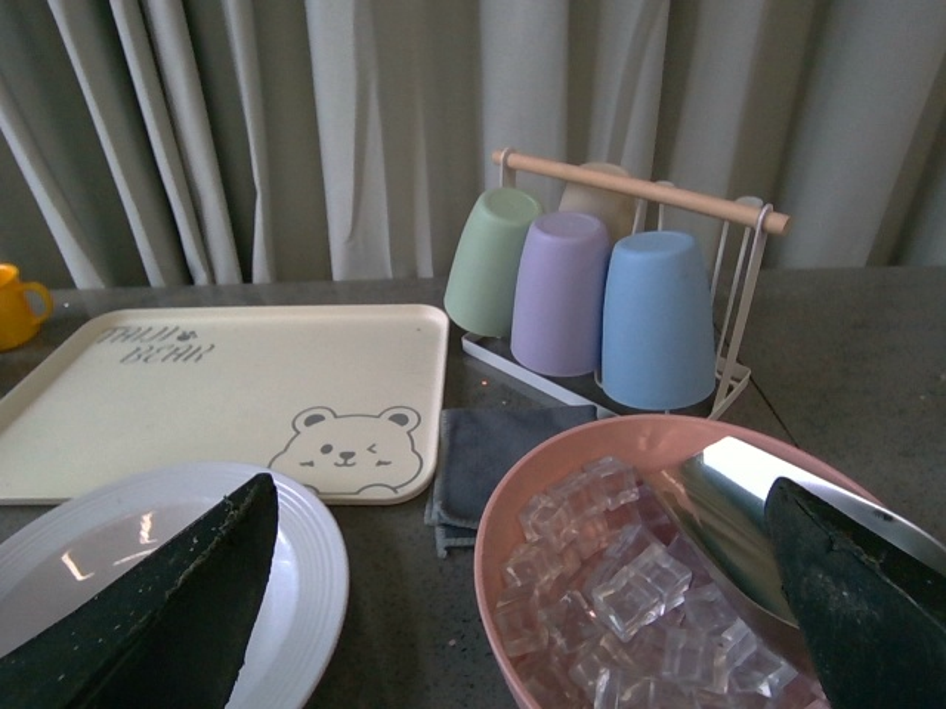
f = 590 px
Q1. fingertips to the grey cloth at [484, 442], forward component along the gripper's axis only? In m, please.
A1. 0.268

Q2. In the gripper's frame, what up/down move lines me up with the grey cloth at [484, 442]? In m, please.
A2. 0.198 down

